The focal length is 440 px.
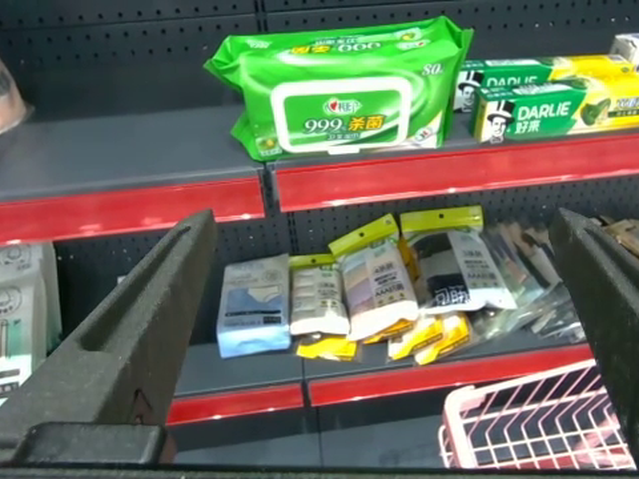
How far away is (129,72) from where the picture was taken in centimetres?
60.5

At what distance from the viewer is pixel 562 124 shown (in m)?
0.417

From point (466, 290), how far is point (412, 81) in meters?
0.431

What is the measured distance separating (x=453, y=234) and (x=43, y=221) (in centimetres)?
62.6

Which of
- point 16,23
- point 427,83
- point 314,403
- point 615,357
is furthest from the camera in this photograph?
point 314,403

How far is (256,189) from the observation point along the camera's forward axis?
0.420 m

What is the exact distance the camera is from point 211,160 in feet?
1.412

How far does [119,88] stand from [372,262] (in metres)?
0.459

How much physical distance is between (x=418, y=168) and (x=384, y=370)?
405mm

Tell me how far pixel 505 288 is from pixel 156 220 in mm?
544

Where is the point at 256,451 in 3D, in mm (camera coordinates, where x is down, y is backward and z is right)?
(474, -994, -137)

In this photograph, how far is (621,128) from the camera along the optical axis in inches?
16.96

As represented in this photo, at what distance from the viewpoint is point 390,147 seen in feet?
1.337

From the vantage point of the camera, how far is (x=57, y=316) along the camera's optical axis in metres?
0.791

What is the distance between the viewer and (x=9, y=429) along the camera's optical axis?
69 millimetres

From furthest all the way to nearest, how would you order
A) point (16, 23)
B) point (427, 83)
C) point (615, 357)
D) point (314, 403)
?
point (314, 403)
point (16, 23)
point (427, 83)
point (615, 357)

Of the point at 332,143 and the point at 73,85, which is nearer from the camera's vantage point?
the point at 332,143

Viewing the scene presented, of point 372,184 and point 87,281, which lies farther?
point 87,281

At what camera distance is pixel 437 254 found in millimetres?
767

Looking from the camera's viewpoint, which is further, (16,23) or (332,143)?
(16,23)

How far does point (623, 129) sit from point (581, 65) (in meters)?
0.080

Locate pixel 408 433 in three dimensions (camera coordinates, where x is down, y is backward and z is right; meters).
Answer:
(0.437, -0.983, 0.202)

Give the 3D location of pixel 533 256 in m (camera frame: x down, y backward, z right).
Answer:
(0.031, -0.792, 0.397)
